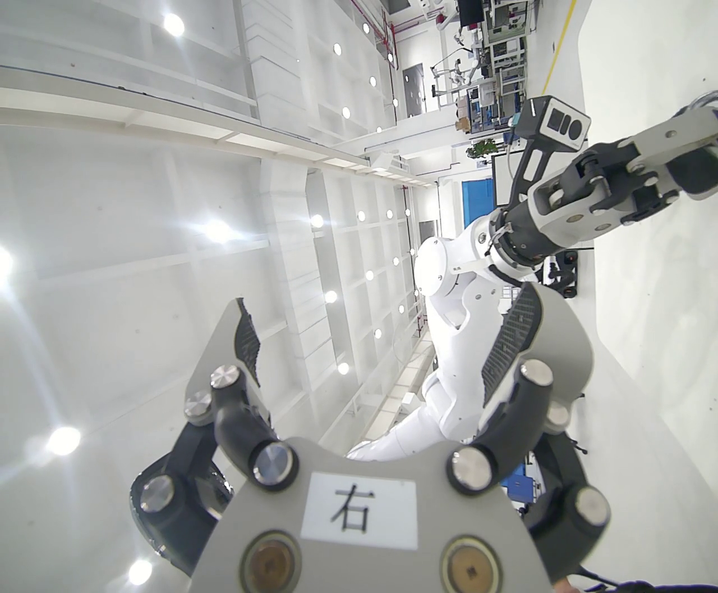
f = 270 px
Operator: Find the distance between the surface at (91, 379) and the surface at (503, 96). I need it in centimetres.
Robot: It's about 787.5 cm.
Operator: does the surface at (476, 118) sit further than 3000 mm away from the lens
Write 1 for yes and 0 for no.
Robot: 1
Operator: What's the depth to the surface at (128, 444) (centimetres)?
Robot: 248.6 cm from the camera.
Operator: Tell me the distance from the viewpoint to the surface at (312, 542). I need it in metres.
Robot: Somewhere near 0.053 m.
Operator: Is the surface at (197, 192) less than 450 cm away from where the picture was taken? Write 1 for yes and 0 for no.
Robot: 1
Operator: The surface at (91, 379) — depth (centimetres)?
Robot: It's about 224.3 cm away.
